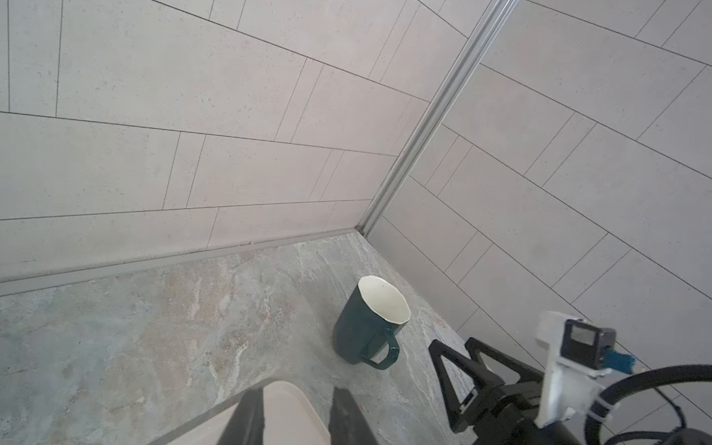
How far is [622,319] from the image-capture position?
26.68 inches

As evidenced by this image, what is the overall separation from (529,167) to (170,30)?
0.68m

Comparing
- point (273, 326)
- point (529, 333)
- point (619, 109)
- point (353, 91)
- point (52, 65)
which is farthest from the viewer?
point (529, 333)

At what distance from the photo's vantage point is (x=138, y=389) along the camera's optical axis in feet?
1.12

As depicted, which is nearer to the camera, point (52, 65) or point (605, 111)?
point (52, 65)

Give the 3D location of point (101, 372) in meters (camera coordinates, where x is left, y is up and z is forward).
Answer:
(0.277, -0.153, 0.330)

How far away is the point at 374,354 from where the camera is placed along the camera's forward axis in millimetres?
509

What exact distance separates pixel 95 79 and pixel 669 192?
0.83 m

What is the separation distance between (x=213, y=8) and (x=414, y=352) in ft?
1.93

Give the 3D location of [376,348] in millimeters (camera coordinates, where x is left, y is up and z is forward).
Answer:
(-25, -168, 499)

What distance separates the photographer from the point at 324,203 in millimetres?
764

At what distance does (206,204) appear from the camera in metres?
0.52

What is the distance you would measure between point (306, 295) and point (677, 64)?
0.68m

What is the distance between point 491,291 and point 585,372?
489 mm

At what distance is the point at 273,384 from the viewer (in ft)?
1.40

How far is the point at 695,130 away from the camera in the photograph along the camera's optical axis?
61.7 centimetres

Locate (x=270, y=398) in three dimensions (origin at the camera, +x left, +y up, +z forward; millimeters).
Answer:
(109, -206, 417)

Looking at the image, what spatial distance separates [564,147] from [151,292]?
75.0cm

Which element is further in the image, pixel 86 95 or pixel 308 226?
pixel 308 226

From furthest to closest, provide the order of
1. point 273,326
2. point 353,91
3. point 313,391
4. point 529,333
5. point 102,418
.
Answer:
point 529,333 → point 353,91 → point 273,326 → point 313,391 → point 102,418

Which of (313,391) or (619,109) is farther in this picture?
(619,109)

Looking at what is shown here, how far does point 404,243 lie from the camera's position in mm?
899

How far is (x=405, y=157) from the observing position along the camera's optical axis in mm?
858
